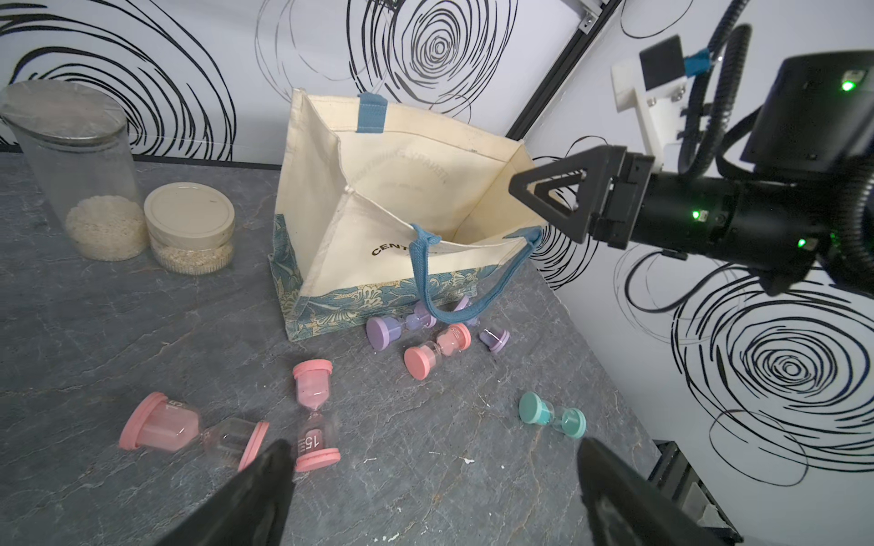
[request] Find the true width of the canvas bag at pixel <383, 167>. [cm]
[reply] 32.2
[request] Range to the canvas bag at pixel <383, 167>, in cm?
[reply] 40.9
